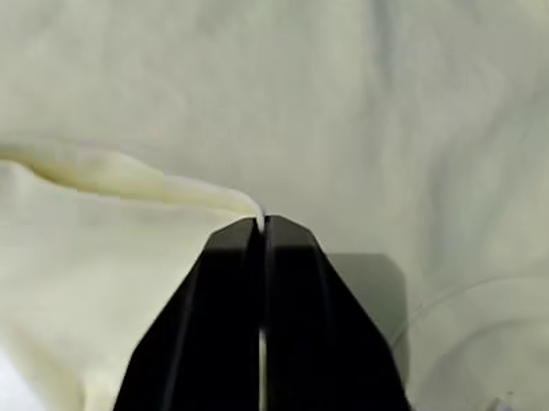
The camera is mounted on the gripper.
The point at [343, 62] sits 8.1 in from the camera.
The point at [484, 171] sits 7.4 in from the camera.
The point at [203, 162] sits 6.9 in from the camera.
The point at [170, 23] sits 8.1 in from the camera.
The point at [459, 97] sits 8.1 in from the camera.
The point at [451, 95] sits 8.1 in from the camera.
